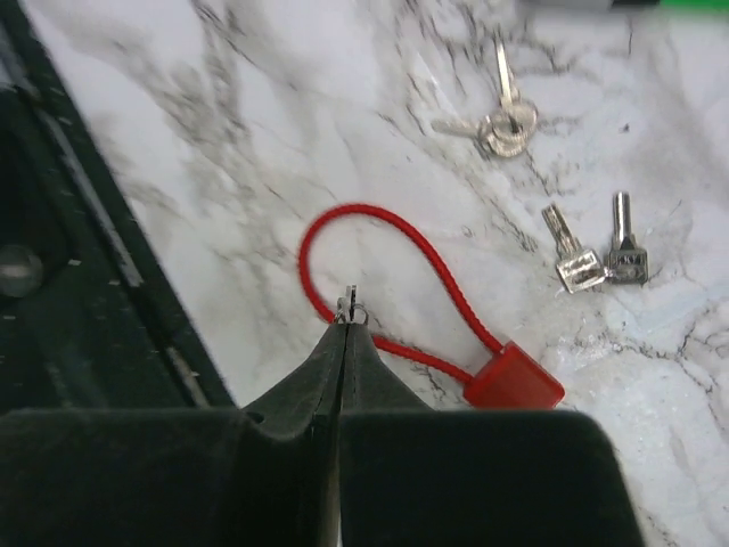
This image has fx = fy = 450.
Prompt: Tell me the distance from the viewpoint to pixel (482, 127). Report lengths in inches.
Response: About 8 inches

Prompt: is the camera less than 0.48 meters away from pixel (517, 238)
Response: Yep

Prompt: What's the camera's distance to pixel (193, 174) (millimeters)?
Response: About 238 millimeters

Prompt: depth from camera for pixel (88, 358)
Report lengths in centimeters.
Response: About 25 centimeters

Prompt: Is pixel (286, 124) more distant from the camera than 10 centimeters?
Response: Yep

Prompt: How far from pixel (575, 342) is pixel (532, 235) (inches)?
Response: About 2 inches

